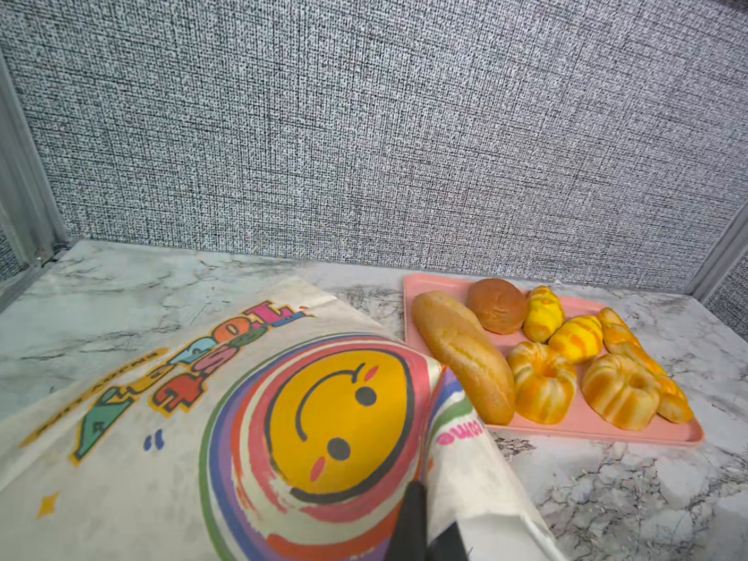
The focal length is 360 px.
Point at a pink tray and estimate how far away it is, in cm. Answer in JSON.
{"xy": [583, 425], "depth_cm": 42.6}
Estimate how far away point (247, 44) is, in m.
0.433
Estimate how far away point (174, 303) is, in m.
0.427
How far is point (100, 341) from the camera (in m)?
0.364
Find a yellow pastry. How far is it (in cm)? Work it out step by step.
Pixel: (543, 372)
Endpoints: (514, 387), (576, 376)
Apparent size = √((576 - 514)² + (387 - 376)²) = 63 px
Real size ≈ 7.4 cm
Distance from the camera = focal length · real size / apparent size = 360 · 7.4 / 63 = 42.3 cm
